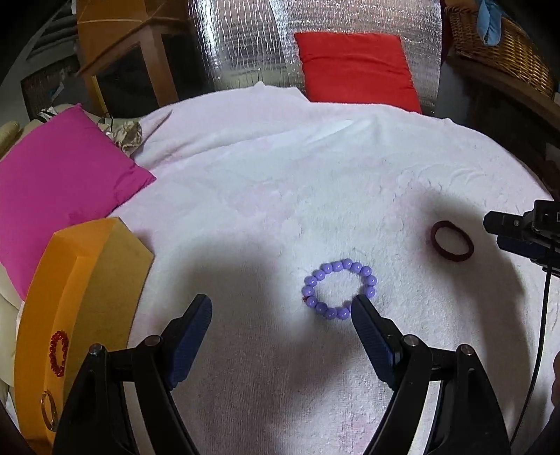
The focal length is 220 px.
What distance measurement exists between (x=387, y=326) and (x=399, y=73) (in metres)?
0.806

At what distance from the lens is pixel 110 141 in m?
0.320

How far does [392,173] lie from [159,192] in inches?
13.66

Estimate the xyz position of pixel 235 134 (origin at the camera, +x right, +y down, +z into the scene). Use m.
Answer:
(-0.088, -0.212, 0.387)

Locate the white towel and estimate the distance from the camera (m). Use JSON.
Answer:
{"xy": [280, 196], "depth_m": 0.239}

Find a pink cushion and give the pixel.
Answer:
(60, 182)

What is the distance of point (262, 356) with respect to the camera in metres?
0.135

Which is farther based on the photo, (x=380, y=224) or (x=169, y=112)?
(x=169, y=112)

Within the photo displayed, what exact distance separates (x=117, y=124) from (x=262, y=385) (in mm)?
808

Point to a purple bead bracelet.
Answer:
(310, 291)

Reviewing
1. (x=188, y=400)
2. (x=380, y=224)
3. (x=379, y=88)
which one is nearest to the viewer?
(x=188, y=400)

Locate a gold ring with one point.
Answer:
(47, 415)

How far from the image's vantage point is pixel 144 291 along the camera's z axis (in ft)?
0.582

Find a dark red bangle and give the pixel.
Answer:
(453, 258)

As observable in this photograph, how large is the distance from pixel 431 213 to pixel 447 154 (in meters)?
0.197

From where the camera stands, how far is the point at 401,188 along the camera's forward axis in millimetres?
219

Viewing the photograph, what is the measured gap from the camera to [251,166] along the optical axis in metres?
0.300

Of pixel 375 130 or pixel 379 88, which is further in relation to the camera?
pixel 379 88

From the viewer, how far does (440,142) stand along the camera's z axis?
0.306m

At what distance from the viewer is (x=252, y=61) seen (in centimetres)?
63.2

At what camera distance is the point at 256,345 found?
14.0 centimetres

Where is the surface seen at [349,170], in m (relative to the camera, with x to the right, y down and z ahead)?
(0.090, -0.089, 0.255)

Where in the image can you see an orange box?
(81, 280)
